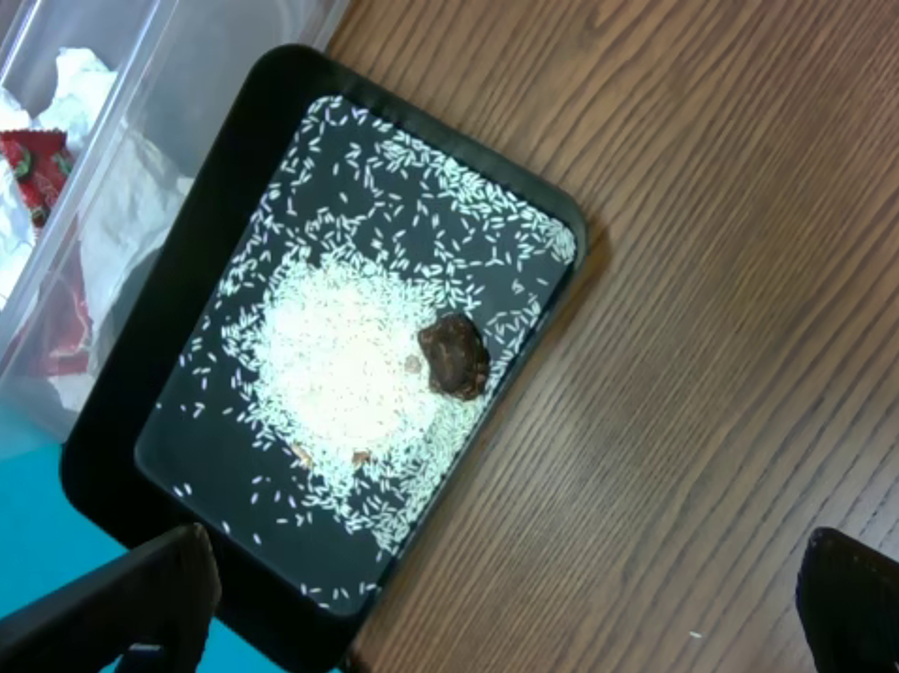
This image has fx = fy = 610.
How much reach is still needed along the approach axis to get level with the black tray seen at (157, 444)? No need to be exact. 23 centimeters
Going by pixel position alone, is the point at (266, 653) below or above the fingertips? below
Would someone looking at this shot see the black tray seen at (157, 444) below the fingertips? no
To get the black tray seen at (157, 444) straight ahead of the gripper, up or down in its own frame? down
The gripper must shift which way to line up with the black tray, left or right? left
